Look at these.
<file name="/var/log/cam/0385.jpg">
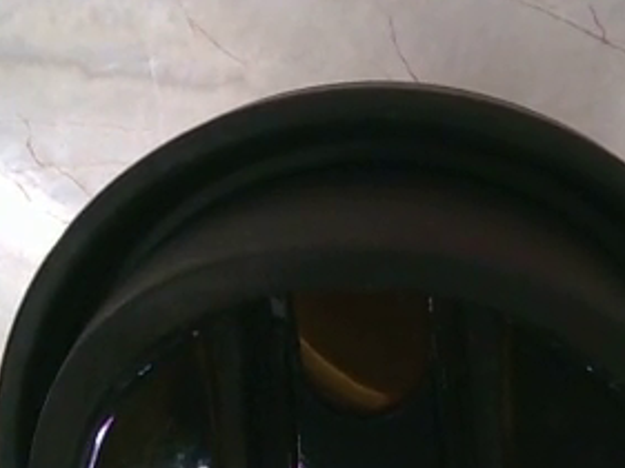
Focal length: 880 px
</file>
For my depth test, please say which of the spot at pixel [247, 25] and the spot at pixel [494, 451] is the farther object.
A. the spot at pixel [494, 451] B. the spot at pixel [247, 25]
B. the spot at pixel [247, 25]
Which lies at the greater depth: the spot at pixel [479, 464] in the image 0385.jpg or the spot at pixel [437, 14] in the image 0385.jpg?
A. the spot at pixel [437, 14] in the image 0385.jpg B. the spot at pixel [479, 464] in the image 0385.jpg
A. the spot at pixel [437, 14] in the image 0385.jpg
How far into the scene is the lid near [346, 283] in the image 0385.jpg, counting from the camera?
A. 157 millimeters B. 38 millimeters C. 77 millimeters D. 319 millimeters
C. 77 millimeters
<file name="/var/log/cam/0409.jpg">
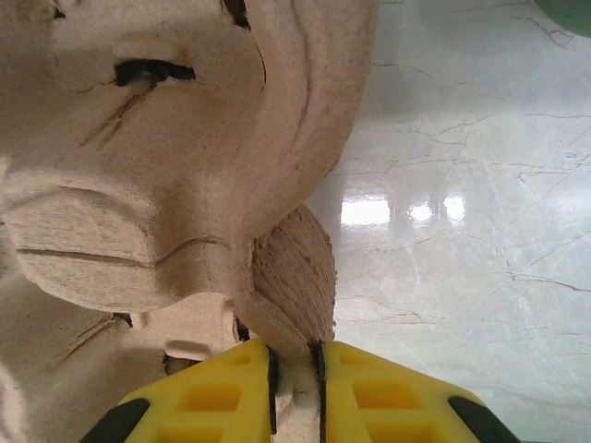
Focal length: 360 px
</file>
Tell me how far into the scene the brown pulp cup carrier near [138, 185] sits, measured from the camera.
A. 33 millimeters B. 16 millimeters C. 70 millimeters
C. 70 millimeters
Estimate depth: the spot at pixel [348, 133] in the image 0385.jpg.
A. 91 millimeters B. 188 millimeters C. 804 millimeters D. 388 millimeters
A. 91 millimeters
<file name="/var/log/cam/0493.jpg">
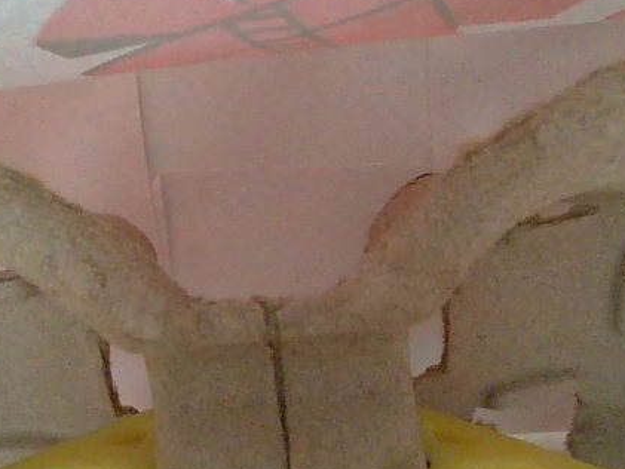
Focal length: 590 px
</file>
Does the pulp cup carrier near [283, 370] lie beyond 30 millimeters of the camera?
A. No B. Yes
B. Yes
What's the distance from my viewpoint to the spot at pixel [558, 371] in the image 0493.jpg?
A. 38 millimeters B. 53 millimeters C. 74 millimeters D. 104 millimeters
D. 104 millimeters
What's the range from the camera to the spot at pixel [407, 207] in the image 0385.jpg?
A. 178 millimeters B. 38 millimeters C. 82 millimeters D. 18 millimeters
C. 82 millimeters
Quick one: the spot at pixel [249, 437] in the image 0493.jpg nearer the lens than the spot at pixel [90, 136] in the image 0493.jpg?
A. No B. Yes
B. Yes
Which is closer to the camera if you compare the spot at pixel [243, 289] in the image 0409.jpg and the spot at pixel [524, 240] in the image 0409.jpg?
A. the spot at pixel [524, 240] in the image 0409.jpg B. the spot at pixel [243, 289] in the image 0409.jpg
B. the spot at pixel [243, 289] in the image 0409.jpg
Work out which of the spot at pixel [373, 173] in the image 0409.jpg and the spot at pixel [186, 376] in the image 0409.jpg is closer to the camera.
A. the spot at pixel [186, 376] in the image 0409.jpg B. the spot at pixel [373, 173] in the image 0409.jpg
A. the spot at pixel [186, 376] in the image 0409.jpg
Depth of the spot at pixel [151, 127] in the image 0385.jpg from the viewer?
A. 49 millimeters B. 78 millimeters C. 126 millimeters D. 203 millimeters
D. 203 millimeters
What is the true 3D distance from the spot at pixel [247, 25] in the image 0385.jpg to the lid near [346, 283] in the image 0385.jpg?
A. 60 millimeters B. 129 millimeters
B. 129 millimeters
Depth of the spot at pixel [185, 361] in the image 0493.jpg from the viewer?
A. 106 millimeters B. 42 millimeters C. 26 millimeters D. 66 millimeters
D. 66 millimeters
